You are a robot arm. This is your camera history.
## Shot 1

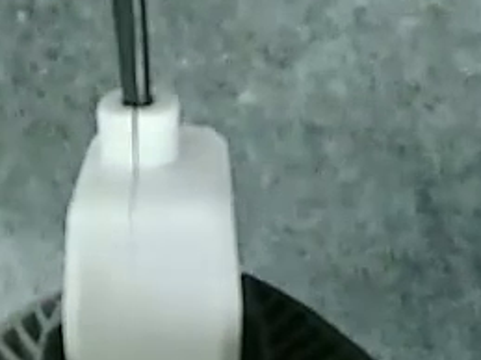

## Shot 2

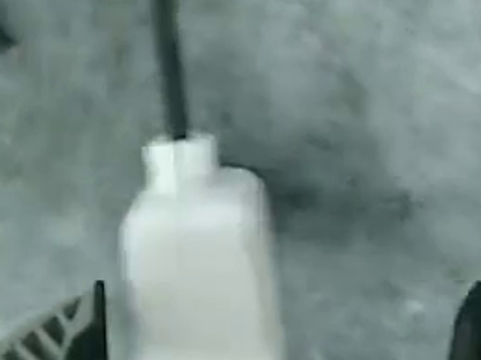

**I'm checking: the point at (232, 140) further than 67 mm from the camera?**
Yes.

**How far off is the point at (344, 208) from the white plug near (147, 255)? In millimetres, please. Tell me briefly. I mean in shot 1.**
Approximately 62 mm.

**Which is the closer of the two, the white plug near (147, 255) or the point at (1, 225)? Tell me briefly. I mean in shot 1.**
Pretty sure it's the white plug near (147, 255).

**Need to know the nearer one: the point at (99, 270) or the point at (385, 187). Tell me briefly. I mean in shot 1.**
The point at (99, 270) is the nearer one.

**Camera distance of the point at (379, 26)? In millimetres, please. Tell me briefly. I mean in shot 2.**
Its depth is about 131 mm.

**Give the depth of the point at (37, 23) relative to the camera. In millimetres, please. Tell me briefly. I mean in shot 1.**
Looks like 150 mm.

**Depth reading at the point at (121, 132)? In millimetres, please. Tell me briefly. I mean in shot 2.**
It's about 140 mm away.

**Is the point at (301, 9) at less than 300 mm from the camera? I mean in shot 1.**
Yes.

